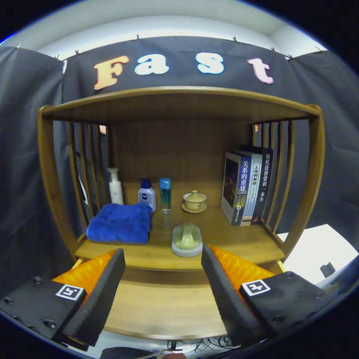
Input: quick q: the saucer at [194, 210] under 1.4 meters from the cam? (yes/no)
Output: Yes
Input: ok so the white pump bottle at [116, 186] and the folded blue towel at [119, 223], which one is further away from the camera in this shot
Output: It would be the white pump bottle.
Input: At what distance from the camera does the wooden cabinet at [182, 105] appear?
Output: 0.332 meters from the camera.
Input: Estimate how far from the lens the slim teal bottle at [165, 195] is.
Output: 0.576 meters.
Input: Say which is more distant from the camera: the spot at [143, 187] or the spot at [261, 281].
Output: I think the spot at [143, 187].
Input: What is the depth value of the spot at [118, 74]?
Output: The depth is 0.858 meters.
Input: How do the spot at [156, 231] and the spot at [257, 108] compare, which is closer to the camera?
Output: The spot at [257, 108].
